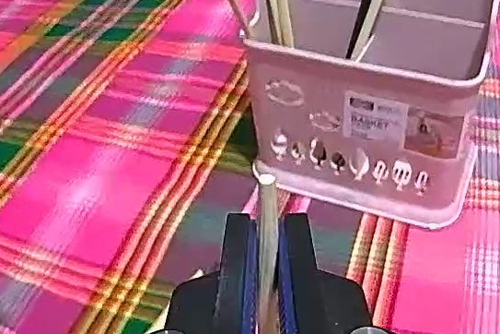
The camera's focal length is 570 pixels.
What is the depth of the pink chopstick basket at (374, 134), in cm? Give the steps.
Actual span ~ 13.8 cm
Opposite edges: (248, 64), (478, 100)
Apparent span = sqrt((478 - 248)**2 + (100 - 64)**2) = 233 px
Depth = focal length * actual span / apparent span = 570 * 13.8 / 233 = 33.8 cm
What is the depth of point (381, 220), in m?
0.354
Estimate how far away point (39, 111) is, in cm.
47.9
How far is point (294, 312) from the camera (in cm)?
8.9
